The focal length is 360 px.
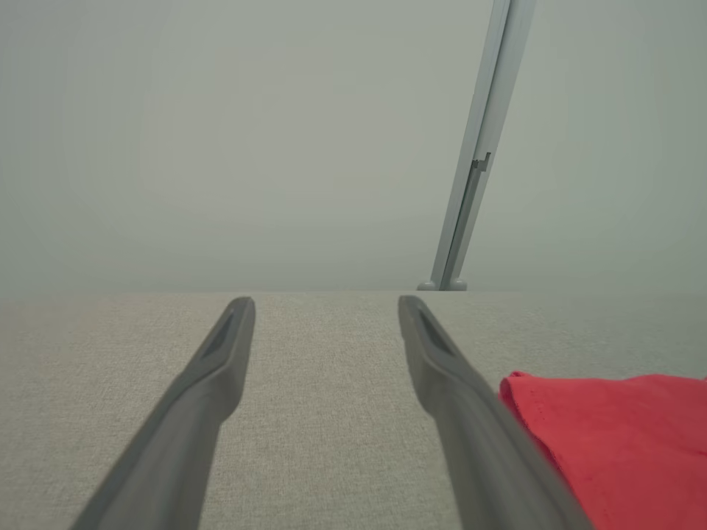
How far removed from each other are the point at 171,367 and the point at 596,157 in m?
0.860

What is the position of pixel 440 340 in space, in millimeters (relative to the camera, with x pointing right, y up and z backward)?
(22, -19, -91)

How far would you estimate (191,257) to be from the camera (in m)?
0.653

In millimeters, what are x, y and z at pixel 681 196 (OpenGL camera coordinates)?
(752, 158, -844)

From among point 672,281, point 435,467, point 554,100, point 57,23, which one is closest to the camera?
point 435,467

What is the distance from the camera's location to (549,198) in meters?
0.779

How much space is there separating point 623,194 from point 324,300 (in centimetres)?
76.8

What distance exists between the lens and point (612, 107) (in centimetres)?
72.5

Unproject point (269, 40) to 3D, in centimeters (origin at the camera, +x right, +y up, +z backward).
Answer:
(-12.9, 34.7, -55.7)

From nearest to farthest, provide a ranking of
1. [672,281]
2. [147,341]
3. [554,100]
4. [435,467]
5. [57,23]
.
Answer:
[435,467] < [147,341] < [57,23] < [554,100] < [672,281]

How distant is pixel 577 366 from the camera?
325mm

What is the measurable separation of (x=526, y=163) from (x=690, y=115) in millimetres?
375

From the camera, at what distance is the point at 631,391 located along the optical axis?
23.1 centimetres

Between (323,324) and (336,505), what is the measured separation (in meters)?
0.183

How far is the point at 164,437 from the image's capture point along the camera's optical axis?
0.060 metres

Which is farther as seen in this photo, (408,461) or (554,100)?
(554,100)

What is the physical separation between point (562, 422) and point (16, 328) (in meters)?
0.447

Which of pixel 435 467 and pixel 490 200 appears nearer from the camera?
pixel 435 467

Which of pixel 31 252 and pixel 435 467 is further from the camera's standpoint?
pixel 31 252

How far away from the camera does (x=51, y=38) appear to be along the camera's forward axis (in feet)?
1.592

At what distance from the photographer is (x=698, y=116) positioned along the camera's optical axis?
30.22 inches

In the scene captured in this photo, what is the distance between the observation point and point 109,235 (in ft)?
1.977

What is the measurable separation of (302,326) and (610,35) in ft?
2.531
